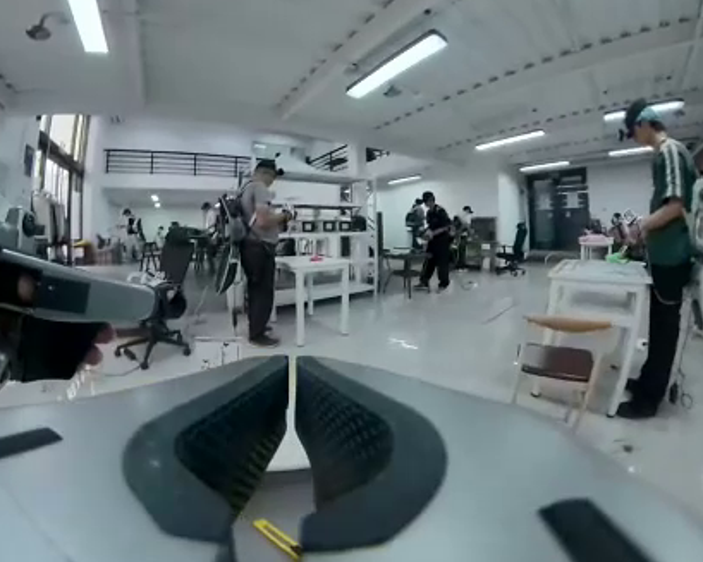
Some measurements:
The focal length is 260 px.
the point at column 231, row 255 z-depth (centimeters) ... 208
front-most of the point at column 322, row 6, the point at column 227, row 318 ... point at column 322, row 6
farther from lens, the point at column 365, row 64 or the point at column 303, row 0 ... point at column 365, row 64
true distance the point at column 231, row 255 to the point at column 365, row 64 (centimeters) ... 255
